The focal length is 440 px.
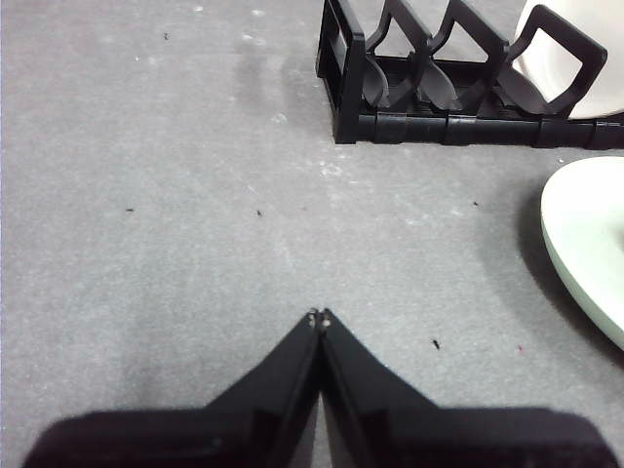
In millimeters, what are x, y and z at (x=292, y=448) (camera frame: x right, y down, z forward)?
(-5, 42, 86)

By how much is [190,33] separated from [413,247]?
32.7 cm

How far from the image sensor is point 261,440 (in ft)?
0.199

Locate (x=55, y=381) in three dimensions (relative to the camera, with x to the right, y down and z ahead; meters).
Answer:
(-0.109, 0.061, 0.184)

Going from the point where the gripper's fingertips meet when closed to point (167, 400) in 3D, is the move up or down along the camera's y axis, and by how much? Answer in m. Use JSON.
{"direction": "down", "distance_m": 0.042}

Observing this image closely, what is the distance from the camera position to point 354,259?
0.251 meters

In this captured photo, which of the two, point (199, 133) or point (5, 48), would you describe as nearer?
point (199, 133)

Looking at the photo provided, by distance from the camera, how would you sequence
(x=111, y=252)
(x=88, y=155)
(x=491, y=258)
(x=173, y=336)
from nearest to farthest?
(x=173, y=336)
(x=111, y=252)
(x=491, y=258)
(x=88, y=155)

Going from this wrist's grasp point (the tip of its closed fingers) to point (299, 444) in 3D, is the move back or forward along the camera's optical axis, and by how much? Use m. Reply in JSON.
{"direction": "back", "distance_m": 0.038}

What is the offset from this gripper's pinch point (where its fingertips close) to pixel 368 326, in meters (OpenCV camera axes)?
(0.024, 0.019, 0.088)

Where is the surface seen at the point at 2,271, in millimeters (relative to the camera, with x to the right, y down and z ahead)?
(-156, 18, 218)

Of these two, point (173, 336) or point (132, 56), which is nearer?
point (173, 336)

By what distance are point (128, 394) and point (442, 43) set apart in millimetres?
367

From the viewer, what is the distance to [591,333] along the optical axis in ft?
0.766

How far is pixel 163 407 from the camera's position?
0.596ft

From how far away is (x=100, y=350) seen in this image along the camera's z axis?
0.196 m

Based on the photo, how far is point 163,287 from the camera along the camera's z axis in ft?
0.730

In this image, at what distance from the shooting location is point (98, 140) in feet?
0.983

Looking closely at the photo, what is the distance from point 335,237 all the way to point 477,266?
0.276 ft

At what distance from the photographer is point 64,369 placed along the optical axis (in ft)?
0.616

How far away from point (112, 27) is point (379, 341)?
39.9 centimetres

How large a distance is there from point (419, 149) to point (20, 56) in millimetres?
336

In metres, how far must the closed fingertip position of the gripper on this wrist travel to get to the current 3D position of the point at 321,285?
0.103

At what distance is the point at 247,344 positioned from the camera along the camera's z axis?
0.675 ft

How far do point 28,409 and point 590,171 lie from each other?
343mm

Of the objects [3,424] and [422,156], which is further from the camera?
[422,156]

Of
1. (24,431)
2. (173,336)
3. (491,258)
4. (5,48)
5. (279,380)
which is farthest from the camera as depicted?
(5,48)
